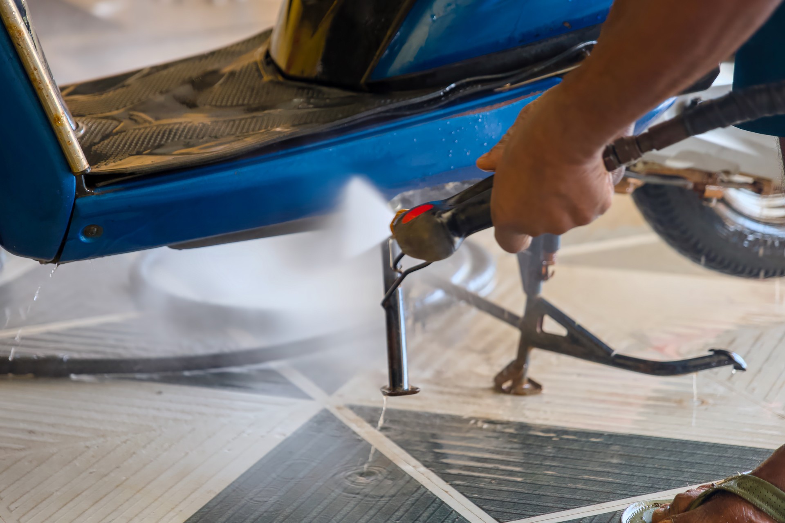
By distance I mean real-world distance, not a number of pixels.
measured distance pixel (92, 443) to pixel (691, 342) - 0.678 metres
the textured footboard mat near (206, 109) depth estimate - 0.934 metres
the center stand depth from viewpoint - 1.060 metres
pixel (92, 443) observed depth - 0.966 metres
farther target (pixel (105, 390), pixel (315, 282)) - pixel (315, 282)
